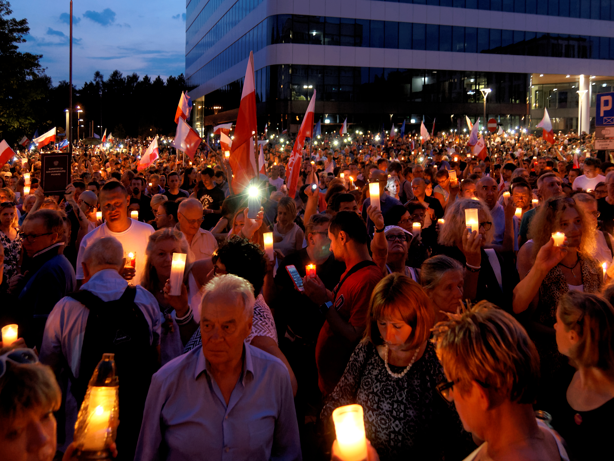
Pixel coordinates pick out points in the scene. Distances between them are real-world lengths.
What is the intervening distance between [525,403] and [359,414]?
2.04 feet

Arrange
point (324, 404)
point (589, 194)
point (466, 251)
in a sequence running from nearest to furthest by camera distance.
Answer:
point (324, 404)
point (466, 251)
point (589, 194)

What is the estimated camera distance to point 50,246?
423 centimetres

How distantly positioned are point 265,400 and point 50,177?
6.78 m

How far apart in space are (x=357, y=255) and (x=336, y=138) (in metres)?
30.3

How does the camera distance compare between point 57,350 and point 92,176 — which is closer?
point 57,350

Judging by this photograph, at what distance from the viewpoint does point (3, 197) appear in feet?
23.6

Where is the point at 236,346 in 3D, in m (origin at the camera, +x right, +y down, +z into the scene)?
(-0.34, 0.56, 2.47)

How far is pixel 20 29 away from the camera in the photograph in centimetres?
3794

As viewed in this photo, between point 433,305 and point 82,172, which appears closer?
point 433,305

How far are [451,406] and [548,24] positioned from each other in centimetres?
4862

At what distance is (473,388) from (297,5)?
39.0 meters

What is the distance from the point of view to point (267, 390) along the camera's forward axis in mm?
2482

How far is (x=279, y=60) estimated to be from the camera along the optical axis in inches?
1506

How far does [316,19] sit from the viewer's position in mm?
37844

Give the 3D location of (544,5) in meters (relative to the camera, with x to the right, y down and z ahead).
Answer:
(19.75, -18.66, 42.69)

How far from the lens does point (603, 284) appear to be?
421cm

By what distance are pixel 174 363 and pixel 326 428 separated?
2.88ft

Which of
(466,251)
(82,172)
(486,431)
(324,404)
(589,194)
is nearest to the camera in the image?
(486,431)

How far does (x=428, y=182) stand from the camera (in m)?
10.1

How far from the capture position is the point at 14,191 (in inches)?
436

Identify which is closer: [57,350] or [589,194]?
[57,350]

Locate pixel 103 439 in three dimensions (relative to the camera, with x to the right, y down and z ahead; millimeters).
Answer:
(-692, 712, 1751)
